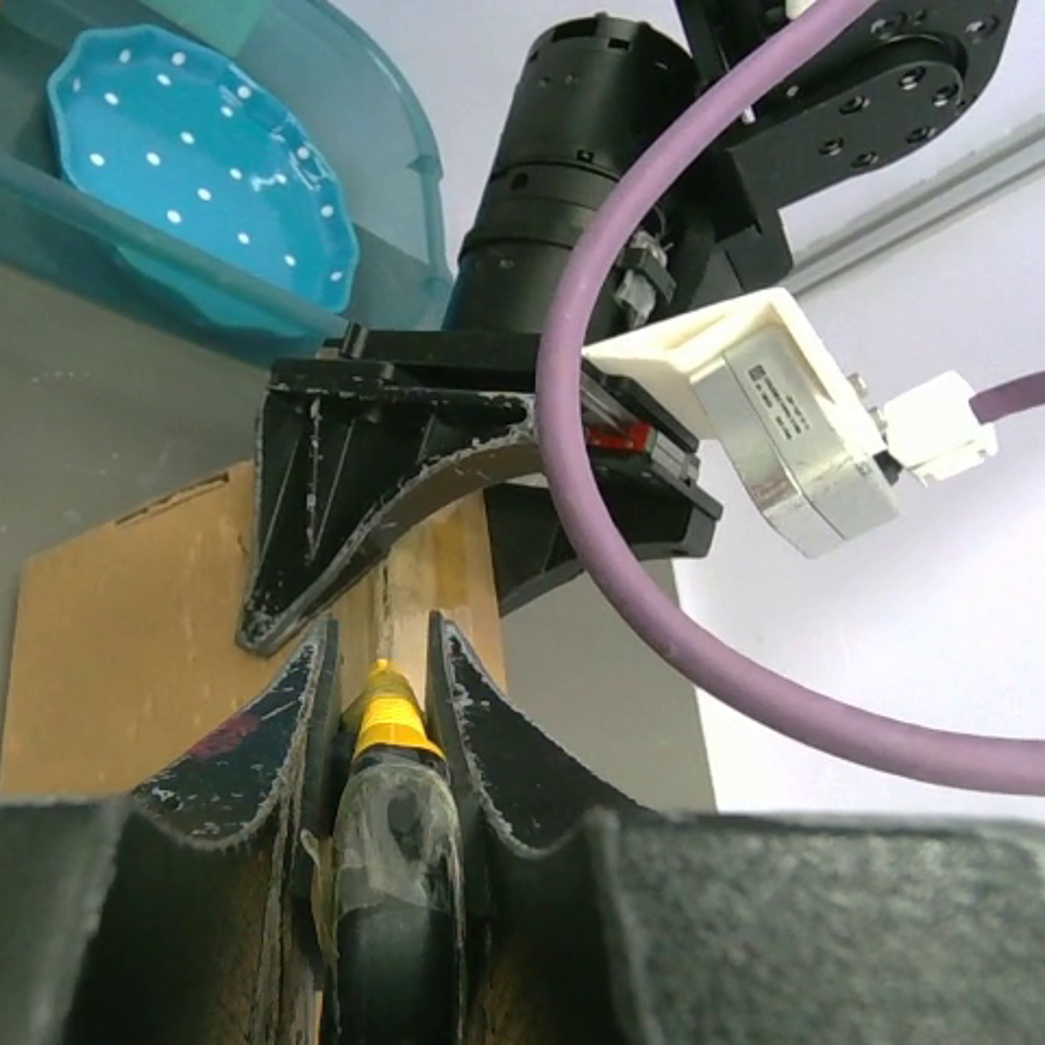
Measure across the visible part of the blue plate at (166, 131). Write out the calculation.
Physical span ≈ 19.2 cm
Edges: (54, 74), (348, 221)
Span in the image = √((348 - 54)² + (221 - 74)²) = 329 px
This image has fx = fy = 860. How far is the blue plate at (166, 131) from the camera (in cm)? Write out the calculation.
Distance from the camera = focal length × physical span / span in the image = 860 × 19.2 / 329 = 50.2 cm
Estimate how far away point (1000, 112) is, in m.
0.61
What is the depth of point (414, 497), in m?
0.21
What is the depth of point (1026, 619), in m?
0.58
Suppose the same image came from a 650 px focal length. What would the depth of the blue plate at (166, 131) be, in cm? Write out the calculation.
Distance from the camera = focal length × physical span / span in the image = 650 × 19.2 / 329 = 37.9 cm
